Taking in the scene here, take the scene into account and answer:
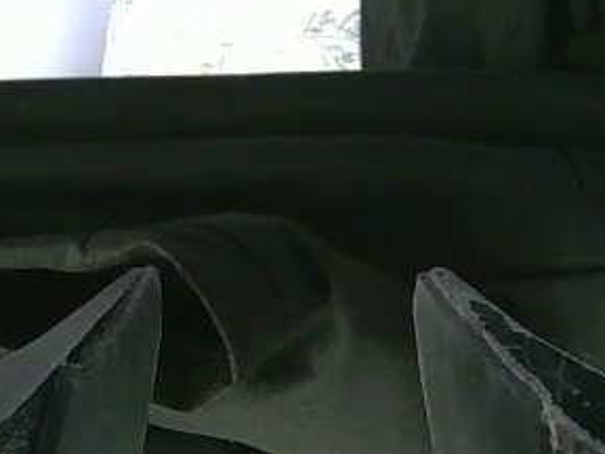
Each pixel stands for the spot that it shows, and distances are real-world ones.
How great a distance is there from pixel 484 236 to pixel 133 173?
91mm

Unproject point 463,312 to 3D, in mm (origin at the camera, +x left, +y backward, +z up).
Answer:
(-22, -117, -12)

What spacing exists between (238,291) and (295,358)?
26 mm

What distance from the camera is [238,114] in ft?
0.69

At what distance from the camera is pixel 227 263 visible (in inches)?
6.16

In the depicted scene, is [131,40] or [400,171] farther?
[131,40]

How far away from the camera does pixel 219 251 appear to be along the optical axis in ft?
0.52

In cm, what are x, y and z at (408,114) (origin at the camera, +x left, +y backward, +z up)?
(-3.0, -22.9, 3.2)

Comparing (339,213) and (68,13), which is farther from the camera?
(68,13)

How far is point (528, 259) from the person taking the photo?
215 millimetres

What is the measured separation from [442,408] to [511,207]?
0.356 ft

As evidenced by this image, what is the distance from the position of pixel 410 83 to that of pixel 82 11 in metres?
0.65

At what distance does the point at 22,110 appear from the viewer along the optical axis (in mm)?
190

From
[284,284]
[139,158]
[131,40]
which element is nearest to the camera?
[284,284]

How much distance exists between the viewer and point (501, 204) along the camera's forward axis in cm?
21.6

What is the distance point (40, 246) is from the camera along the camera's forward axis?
16.5cm

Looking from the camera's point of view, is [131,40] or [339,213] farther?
[131,40]

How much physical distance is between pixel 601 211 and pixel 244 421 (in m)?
0.11

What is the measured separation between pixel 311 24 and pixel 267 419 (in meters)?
0.36

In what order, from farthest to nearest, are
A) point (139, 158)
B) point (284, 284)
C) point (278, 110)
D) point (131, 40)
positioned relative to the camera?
point (131, 40) → point (278, 110) → point (139, 158) → point (284, 284)

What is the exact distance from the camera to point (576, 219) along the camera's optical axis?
0.22 metres

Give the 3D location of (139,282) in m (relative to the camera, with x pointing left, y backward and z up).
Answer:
(0.026, -0.132, -0.009)

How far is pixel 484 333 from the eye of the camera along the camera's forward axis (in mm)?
107
